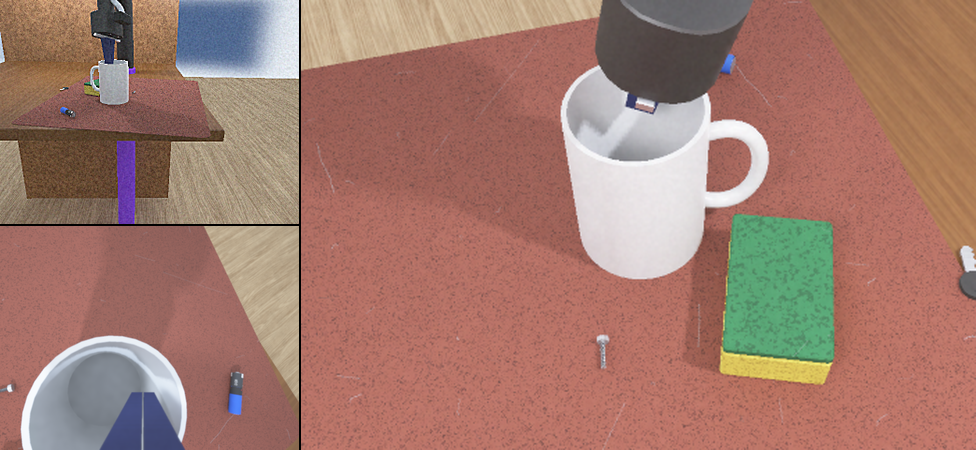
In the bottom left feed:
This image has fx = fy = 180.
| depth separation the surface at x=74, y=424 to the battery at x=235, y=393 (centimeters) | 6.6 |
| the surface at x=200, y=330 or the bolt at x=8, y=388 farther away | surface at x=200, y=330 |
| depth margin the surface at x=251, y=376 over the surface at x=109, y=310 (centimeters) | 3.8 |
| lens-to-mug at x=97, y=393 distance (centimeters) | 19.4 |
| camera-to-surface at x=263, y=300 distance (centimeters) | 141.8 |
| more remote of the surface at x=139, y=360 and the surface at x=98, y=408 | surface at x=98, y=408 |
